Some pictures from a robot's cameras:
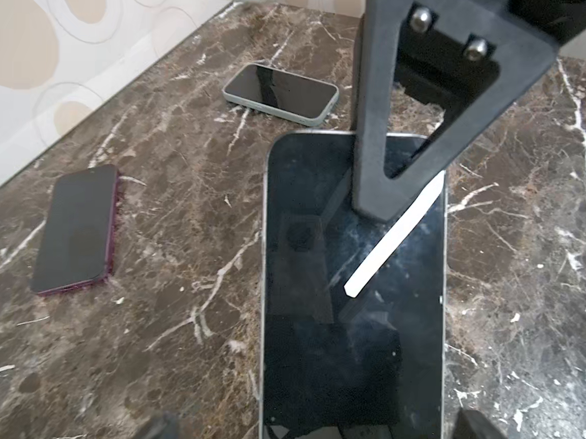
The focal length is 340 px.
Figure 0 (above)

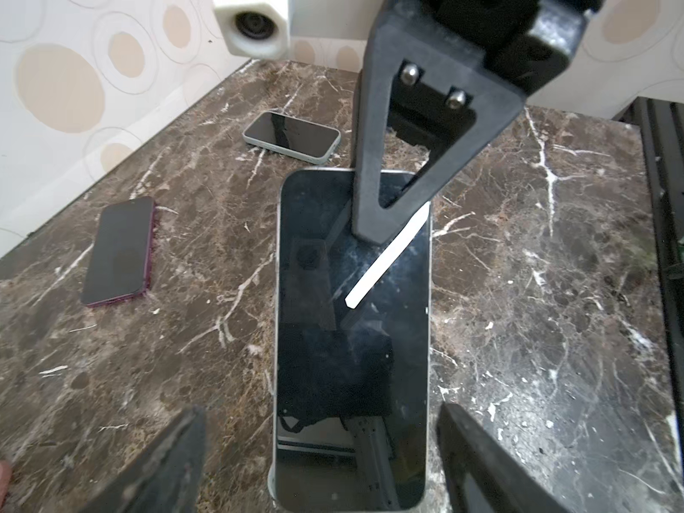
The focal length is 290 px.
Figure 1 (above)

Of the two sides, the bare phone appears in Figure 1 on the left.
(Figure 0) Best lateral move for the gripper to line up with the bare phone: left.
